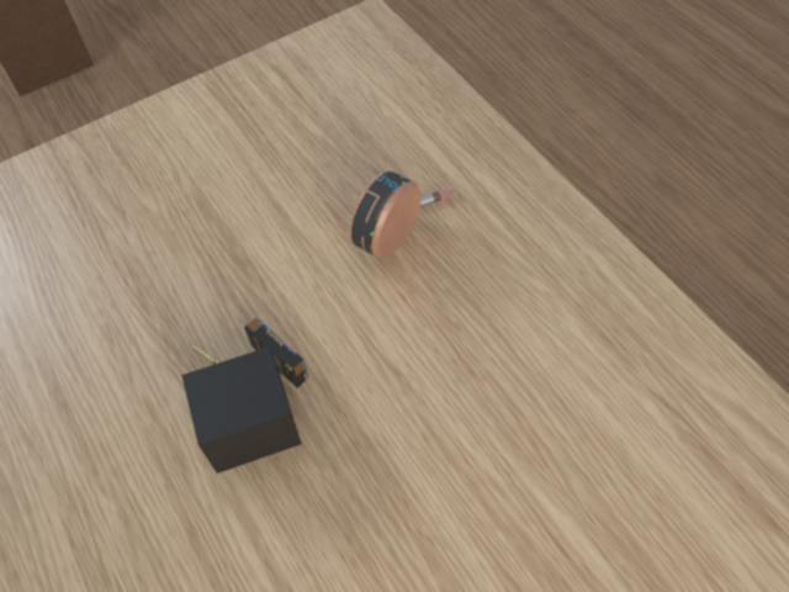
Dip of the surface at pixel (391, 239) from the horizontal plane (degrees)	90
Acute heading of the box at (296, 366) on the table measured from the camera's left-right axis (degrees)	44
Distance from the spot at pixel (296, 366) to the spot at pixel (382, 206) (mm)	173
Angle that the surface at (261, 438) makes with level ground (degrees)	90
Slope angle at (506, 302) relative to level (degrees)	0
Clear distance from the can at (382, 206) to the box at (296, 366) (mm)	123
